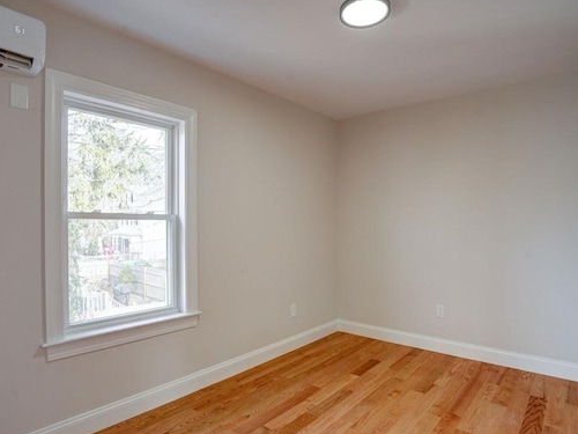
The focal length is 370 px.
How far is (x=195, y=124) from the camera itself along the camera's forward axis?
289cm

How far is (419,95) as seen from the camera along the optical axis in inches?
146

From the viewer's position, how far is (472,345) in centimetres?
359

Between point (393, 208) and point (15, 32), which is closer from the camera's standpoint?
point (15, 32)

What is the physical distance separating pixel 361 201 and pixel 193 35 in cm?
261

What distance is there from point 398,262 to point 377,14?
8.51 ft

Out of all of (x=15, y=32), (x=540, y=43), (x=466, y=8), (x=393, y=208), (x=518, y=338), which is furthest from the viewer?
(x=393, y=208)

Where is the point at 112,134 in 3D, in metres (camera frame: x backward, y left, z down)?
(-2.51, 1.21, -0.56)

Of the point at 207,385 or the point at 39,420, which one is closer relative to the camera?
the point at 39,420

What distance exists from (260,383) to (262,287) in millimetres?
870

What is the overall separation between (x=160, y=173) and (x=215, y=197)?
19.1 inches

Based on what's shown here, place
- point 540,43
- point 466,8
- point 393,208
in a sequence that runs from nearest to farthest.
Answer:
point 466,8 → point 540,43 → point 393,208

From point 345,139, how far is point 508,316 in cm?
252

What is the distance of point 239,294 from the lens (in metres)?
3.26

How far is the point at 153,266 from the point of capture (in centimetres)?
273

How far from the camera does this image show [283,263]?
3.76 meters

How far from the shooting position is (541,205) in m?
3.27

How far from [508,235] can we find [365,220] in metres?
1.43

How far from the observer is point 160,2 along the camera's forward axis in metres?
2.12

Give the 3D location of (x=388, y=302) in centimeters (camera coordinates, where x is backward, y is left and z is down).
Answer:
(-413, -111, 96)

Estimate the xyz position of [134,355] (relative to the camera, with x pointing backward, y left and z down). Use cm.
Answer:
(-245, 105, 95)

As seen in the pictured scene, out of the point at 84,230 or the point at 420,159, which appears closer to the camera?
the point at 84,230

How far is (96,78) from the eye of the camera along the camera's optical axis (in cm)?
232
